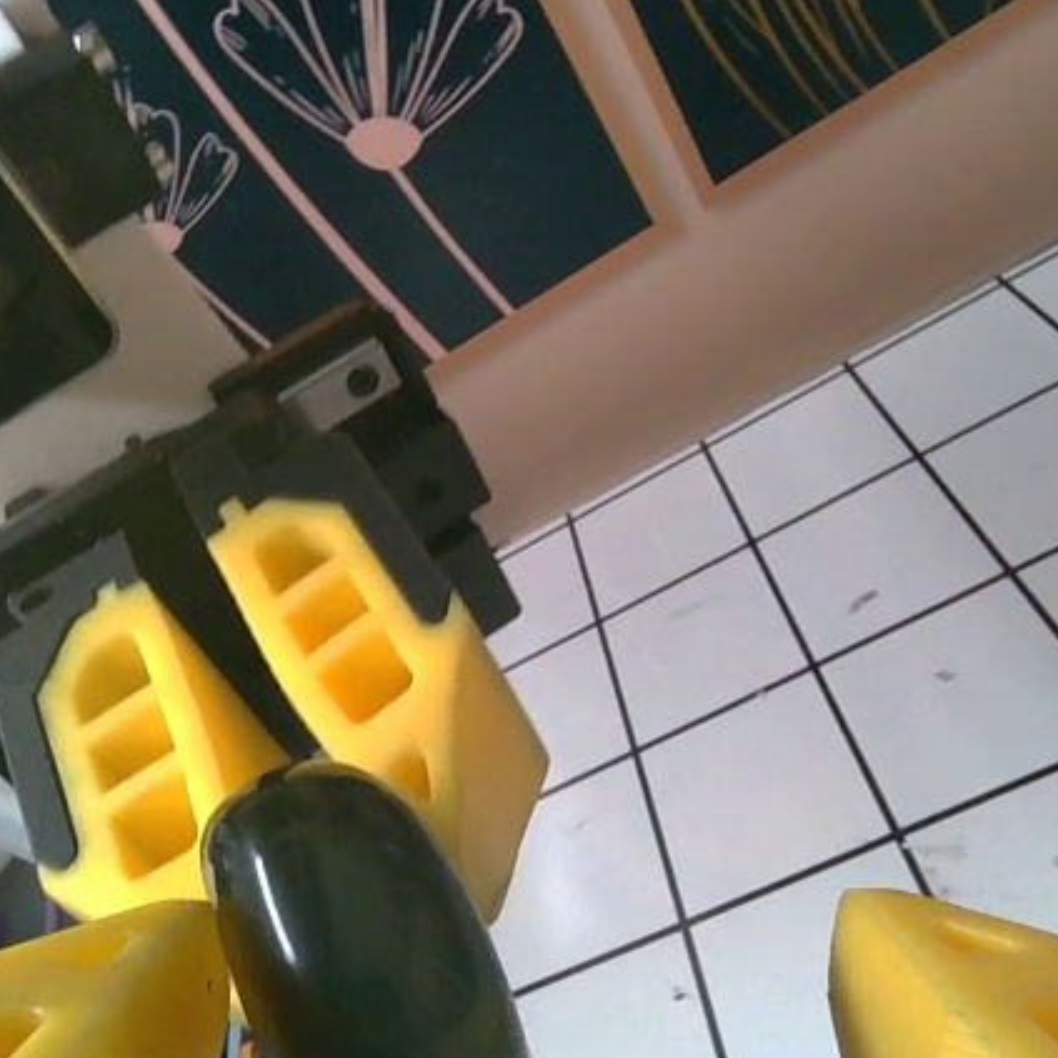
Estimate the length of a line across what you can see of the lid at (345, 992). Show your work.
Physical span ~ 2.2 cm
Edges: (253, 1023), (488, 945)
Span in pixels = sqrt((488 - 253)**2 + (1023 - 945)**2) = 248 px
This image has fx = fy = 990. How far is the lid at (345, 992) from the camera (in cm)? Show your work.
Depth = focal length * physical span / span in pixels = 990 * 2.2 / 248 = 8.8 cm
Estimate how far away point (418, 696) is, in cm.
12.2
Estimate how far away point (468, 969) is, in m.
0.090
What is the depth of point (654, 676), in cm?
53.9
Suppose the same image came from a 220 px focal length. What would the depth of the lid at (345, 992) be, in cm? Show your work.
Depth = focal length * physical span / span in pixels = 220 * 2.2 / 248 = 2.0 cm
